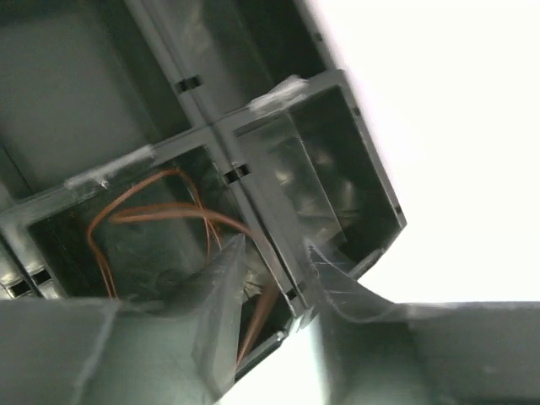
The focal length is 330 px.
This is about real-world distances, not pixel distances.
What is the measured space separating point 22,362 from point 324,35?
0.276 m

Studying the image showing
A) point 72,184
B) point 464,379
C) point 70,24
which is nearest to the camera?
point 464,379

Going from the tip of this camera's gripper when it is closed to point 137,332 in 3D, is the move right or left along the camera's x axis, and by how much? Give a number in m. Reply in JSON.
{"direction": "left", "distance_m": 0.029}

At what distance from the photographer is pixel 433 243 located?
0.386m

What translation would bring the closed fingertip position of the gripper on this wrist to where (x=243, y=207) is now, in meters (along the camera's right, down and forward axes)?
(-0.017, -0.016, 0.062)

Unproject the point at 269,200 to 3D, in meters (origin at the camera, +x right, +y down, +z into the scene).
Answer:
(-0.003, -0.004, 0.305)

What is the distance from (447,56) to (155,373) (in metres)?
0.508

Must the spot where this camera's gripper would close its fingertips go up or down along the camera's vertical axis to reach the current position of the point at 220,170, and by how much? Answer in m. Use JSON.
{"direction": "up", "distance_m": 0.039}

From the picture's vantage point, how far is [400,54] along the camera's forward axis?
15.83 inches

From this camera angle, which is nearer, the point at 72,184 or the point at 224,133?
the point at 72,184

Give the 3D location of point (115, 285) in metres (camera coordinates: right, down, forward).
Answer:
(-0.113, 0.058, 0.234)

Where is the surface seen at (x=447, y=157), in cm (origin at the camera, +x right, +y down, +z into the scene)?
(22.3, -6.1, 41.8)

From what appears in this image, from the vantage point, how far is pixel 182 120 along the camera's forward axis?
0.209 metres

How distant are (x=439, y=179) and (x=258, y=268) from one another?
28.9 cm

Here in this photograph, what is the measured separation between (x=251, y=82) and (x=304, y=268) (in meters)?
0.183

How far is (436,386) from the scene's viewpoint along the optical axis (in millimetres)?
61

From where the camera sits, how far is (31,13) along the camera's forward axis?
0.237m

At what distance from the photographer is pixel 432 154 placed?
408 millimetres

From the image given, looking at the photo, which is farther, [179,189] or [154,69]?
[179,189]

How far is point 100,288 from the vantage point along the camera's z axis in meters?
0.234

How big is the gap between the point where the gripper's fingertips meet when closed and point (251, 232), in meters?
0.065

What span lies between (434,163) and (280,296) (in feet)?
0.948

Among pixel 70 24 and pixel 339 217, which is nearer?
pixel 70 24

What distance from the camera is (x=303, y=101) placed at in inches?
9.50

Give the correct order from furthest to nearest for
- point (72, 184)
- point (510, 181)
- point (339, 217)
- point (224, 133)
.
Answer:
1. point (510, 181)
2. point (339, 217)
3. point (224, 133)
4. point (72, 184)

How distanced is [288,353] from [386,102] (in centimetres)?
29.4

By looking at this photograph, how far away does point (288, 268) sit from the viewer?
0.222m
